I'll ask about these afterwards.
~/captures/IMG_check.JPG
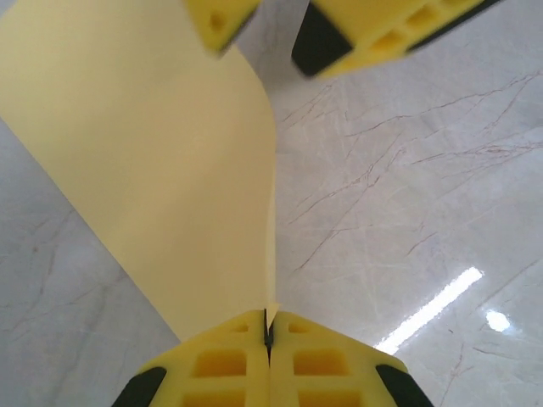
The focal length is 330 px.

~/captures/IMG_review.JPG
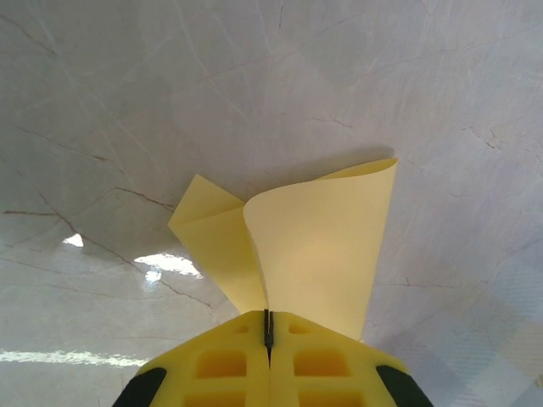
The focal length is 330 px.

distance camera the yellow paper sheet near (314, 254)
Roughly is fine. ~5 inches
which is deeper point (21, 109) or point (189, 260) Point (189, 260)
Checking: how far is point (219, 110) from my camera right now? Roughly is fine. ~3 inches
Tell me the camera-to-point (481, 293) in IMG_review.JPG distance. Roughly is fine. ~9 inches
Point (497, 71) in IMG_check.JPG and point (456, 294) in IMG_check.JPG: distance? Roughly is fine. ~5 inches
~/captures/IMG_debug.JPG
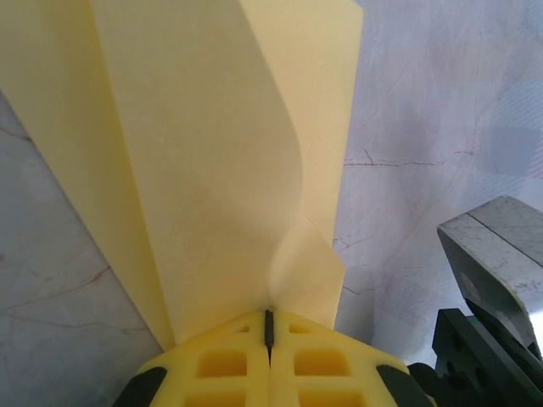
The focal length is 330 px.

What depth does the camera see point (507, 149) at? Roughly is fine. ~9 inches
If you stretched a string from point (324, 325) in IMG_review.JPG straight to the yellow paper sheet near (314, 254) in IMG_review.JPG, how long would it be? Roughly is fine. ~2 inches
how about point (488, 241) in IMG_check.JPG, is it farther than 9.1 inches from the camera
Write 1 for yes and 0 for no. 0
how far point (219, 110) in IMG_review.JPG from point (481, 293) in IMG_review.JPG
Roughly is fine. ~10 inches
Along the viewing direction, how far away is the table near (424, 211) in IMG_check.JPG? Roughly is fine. ~6 inches
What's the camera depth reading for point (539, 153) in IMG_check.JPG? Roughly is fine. ~6 inches
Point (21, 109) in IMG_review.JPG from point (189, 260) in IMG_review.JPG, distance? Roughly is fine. ~2 inches
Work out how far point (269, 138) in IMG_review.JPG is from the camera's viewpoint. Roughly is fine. ~4 inches
